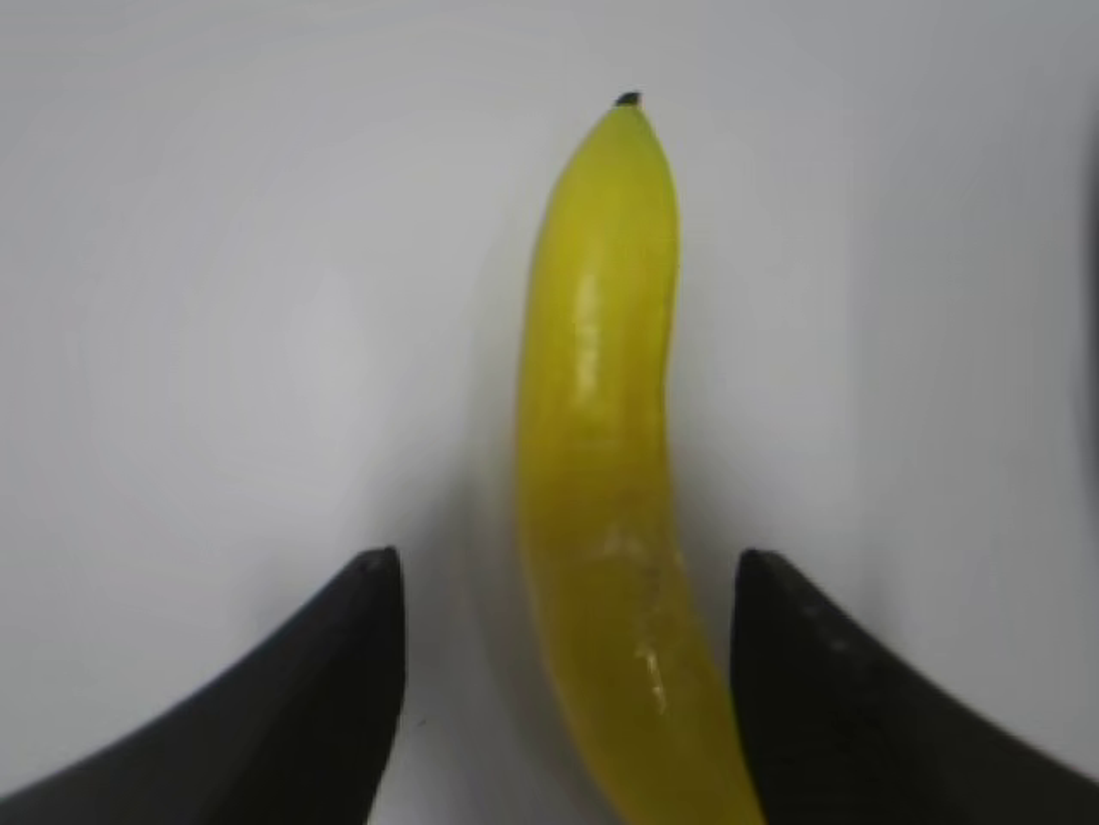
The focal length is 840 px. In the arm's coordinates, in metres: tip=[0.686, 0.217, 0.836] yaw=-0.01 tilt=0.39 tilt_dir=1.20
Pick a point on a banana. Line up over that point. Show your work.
Banana: pixel (600, 428)
Where the gripper would land: (520, 545)
Error right in the image: about 0.010 m
Error up in the image: about 0.028 m
Image right, in the arm's axes = (cos(yaw), sin(yaw)) = (cos(-0.01), sin(-0.01)) = (1.000, -0.010)
Image up, in the arm's axes = (-sin(yaw), cos(yaw)) = (0.010, 1.000)
Move = error right * image right + error up * image up = 0.010 * (1.000, -0.010) + 0.028 * (0.010, 1.000) = (0.010, 0.028) m
Target = tip + move = (0.686, 0.217) + (0.010, 0.028) = (0.696, 0.245) m
Length of the move = sqrt(0.010^2 + 0.028^2) = 0.030 m
Lined up before the move (within 0.02 m)? 0.030 >= 0.02, so no
